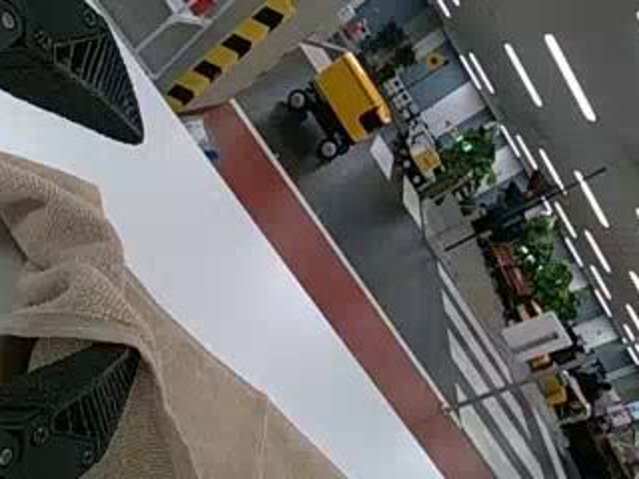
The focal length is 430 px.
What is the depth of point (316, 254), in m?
2.836
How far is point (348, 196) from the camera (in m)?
4.245
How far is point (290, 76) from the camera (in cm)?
478.6
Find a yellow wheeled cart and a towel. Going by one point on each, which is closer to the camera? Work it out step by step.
Yellow wheeled cart: at (340, 96), depth: about 390.1 cm
Towel: at (202, 430), depth: about 33.2 cm
Comparison: 33.2 < 390.1
Answer: towel
